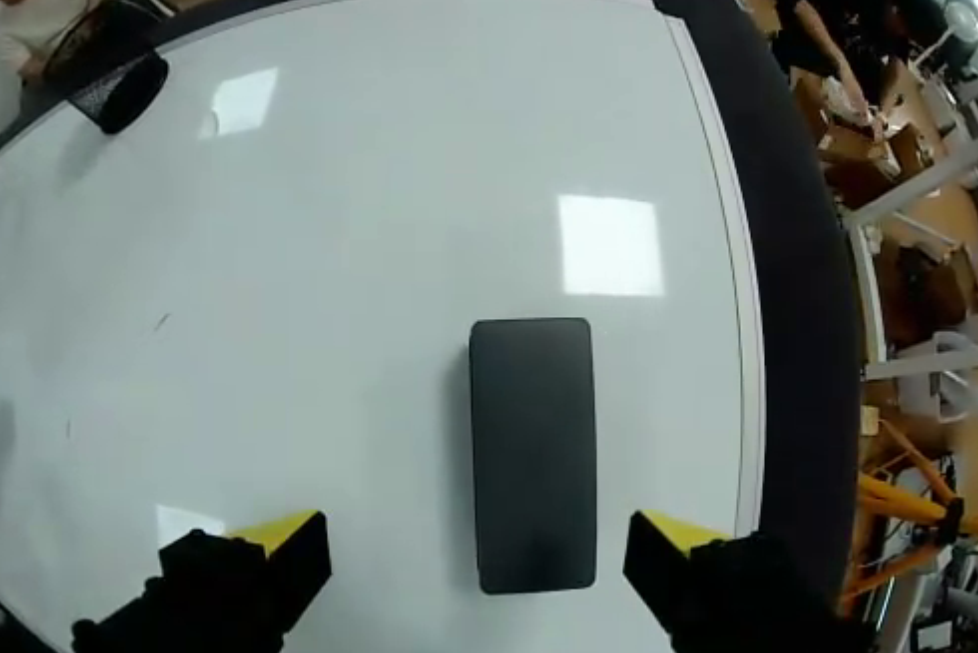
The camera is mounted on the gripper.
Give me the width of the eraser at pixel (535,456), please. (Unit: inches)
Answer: Around 1.8 inches.
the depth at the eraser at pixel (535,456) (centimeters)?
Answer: Around 15.3 centimeters.
